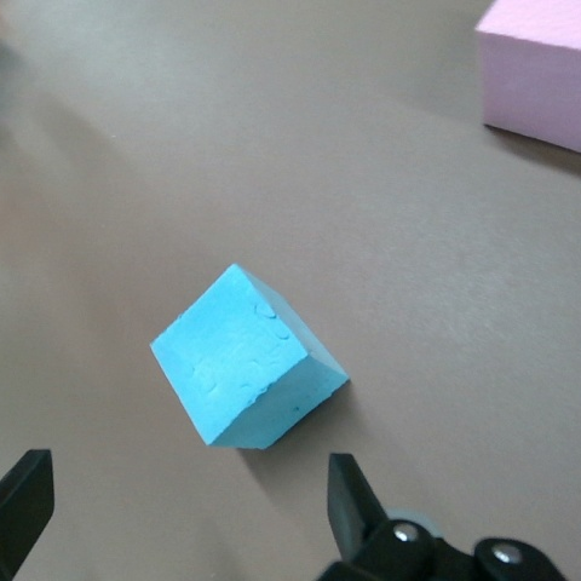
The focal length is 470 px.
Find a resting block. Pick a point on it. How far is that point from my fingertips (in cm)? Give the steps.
Where the fingertips would meet: pixel (194, 462), depth ≈ 16.4 cm
Resting block: pixel (248, 369), depth ≈ 20.2 cm
Ahead = object depth - fingertip depth = 20.2 - 16.4 = 3.8 cm
Right of the fingertips ≈ 2.1 cm
Down from the fingertips ≈ -2.6 cm
Total distance = √(ahead² + right² + down²) = √(3.8² + 2.1² + (-2.6)²) = 5.1 cm
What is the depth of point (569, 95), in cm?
19.5
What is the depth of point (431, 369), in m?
0.22
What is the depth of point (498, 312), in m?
0.21
